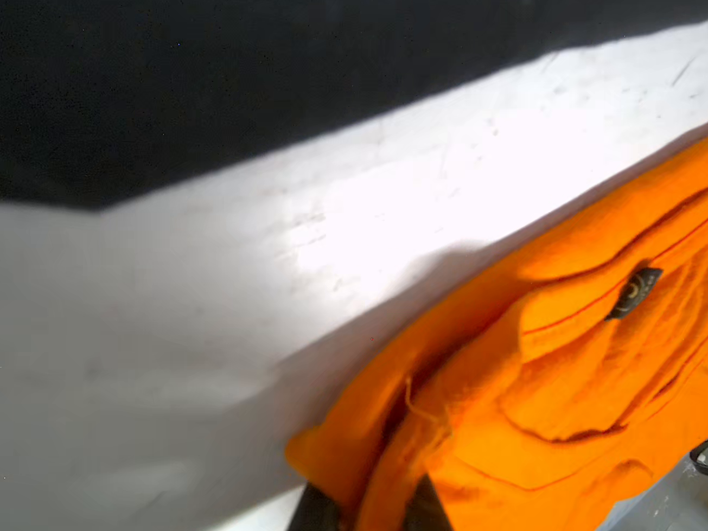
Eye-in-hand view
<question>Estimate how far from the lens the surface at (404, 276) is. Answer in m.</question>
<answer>0.078 m</answer>
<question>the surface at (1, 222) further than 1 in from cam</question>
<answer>yep</answer>
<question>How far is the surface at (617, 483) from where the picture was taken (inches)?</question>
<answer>7.3 in</answer>
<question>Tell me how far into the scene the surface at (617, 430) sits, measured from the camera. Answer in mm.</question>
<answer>151 mm</answer>
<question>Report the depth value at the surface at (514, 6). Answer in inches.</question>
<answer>2.2 in</answer>
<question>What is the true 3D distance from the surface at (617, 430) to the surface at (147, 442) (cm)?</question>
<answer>17.4 cm</answer>
